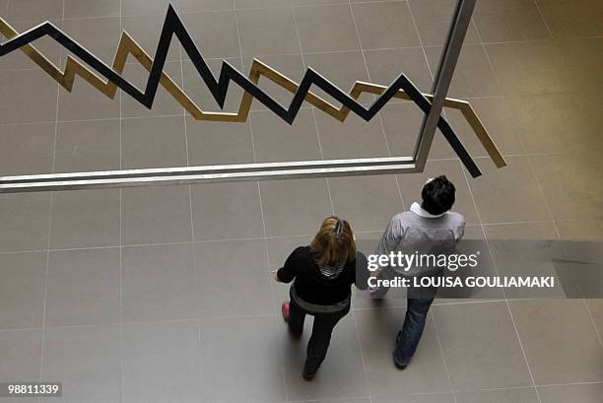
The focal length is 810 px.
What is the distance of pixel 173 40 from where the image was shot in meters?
5.54

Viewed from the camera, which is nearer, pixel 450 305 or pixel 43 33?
pixel 43 33

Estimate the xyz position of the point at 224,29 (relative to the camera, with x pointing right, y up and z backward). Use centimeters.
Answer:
(-54, 121, -568)

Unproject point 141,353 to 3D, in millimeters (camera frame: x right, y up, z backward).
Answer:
(-827, -784, -4168)

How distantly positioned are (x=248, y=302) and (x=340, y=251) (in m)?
1.21

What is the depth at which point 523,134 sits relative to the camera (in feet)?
17.2

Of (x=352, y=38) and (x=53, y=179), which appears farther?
(x=352, y=38)

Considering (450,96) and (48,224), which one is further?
(450,96)

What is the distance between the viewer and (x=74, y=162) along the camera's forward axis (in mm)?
4883

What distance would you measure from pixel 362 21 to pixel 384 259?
8.19 ft

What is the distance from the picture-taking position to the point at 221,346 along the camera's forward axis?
421 cm

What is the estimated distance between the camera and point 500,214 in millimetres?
4840

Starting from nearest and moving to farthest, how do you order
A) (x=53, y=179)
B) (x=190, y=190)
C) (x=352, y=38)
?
(x=53, y=179)
(x=190, y=190)
(x=352, y=38)

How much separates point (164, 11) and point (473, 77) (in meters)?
2.23

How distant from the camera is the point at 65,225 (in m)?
4.61

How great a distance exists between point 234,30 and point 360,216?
1.79 meters

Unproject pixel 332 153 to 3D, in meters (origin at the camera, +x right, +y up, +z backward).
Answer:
(0.19, 0.30, -5.03)

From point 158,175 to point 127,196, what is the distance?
2.36ft

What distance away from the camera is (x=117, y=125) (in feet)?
16.6

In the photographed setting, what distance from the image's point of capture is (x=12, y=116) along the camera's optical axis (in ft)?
16.6

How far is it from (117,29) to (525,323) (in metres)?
3.36

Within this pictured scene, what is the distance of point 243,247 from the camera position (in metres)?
4.57

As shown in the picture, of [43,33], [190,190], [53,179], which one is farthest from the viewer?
[190,190]
